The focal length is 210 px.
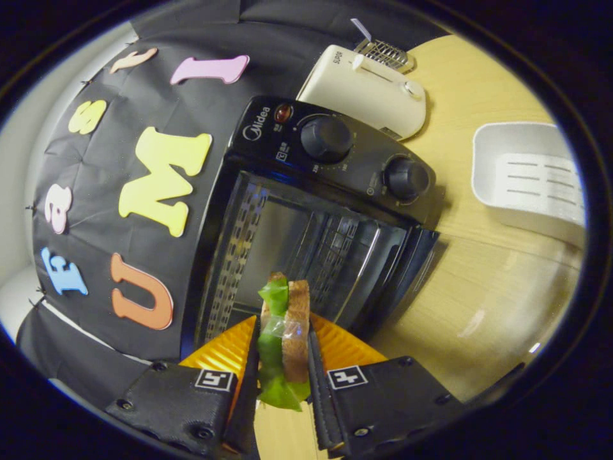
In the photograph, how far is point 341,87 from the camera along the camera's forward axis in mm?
188

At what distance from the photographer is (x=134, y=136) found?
0.437 m

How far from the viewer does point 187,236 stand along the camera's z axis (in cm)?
54.0

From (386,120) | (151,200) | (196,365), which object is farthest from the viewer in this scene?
(151,200)

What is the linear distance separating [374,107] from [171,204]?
1.955 feet

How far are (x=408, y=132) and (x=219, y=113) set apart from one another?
1.724ft

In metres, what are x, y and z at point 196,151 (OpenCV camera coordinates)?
(-0.313, -0.271, 0.499)

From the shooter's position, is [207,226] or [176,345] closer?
[207,226]

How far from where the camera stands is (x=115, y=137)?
41.4 centimetres

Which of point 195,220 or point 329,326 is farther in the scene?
point 195,220

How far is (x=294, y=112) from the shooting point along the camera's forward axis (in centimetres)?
10.7

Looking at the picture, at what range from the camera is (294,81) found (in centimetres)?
49.1

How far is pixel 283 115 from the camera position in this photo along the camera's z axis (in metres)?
0.106

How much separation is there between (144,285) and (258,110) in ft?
2.440

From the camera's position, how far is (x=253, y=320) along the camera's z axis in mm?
124

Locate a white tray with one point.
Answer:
[526, 179]

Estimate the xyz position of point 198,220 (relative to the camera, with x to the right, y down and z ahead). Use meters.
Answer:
(-0.313, -0.033, 0.539)

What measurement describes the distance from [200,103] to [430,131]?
62.3cm
